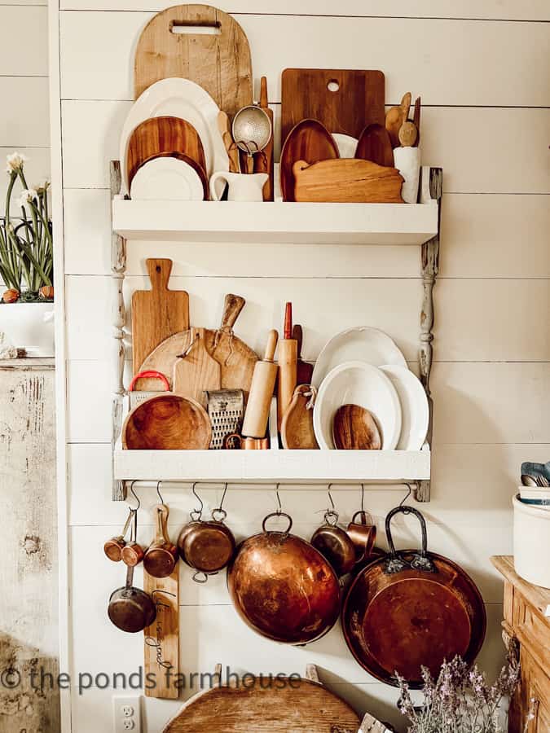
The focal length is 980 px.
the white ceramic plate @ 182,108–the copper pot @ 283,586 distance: 1.12 m
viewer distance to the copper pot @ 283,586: 2.25 m
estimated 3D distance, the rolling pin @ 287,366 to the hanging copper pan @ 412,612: 0.63 m
